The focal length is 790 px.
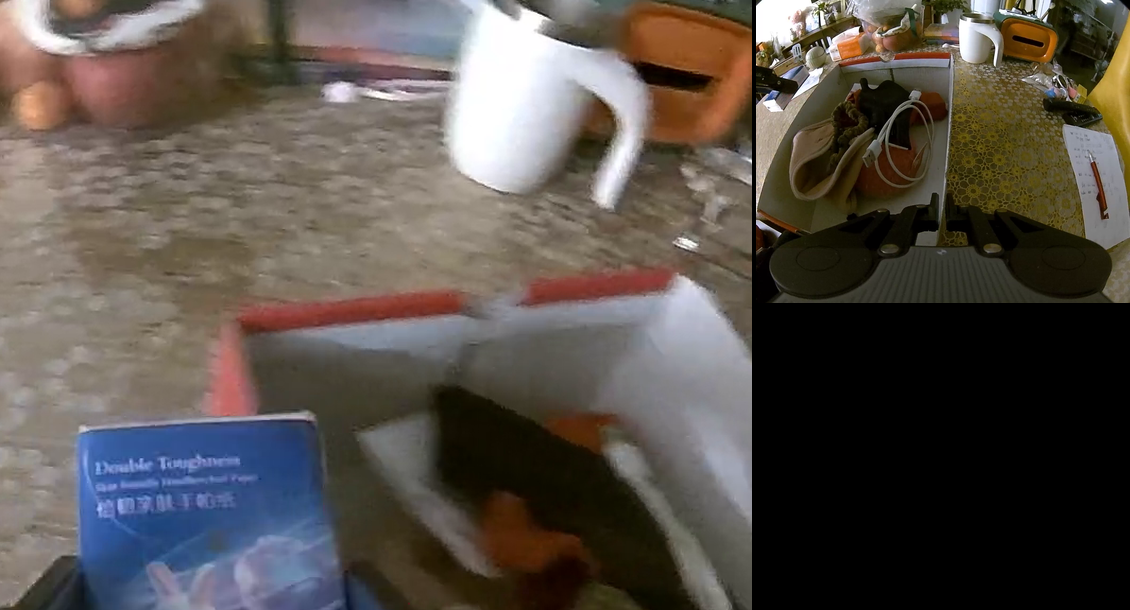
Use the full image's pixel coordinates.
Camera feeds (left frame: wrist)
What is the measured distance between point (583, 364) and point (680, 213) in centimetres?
30.7

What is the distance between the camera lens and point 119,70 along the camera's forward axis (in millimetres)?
436

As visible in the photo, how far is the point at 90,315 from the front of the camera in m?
0.366

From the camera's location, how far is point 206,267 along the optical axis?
40.8cm

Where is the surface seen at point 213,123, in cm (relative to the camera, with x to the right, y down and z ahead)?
(-10.3, -12.0, 50.3)

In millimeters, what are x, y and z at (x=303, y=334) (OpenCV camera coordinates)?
(-24, 10, 258)

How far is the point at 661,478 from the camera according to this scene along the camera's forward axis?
32.4 centimetres

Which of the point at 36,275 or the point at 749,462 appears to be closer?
the point at 749,462

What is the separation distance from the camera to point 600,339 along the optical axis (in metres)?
0.323

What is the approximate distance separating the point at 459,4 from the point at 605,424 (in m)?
0.417

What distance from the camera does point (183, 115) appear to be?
0.501 meters

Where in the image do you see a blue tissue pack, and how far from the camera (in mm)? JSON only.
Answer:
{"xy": [214, 582], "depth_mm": 127}

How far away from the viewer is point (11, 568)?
0.268 metres

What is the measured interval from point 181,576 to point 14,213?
338 millimetres

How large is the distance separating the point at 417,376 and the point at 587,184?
332 mm

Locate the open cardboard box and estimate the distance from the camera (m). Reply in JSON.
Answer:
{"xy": [709, 391], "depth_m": 0.303}

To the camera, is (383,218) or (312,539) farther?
(383,218)

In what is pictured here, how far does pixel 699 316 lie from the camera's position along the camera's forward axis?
309 millimetres
